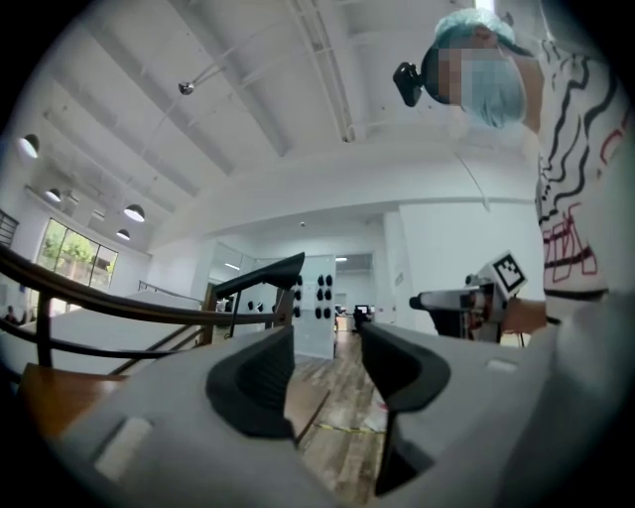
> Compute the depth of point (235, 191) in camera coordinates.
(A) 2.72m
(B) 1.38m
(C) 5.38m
A
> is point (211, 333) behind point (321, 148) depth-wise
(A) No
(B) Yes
A
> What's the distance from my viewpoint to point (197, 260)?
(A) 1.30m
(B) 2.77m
B
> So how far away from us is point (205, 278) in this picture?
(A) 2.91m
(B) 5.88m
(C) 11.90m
A
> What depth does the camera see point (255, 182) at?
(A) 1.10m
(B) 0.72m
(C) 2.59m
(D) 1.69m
C
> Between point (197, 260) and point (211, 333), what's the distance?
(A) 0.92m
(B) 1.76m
B
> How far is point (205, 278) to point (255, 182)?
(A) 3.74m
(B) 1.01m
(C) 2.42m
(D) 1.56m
C
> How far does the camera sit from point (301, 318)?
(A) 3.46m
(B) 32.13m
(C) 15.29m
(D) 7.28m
A
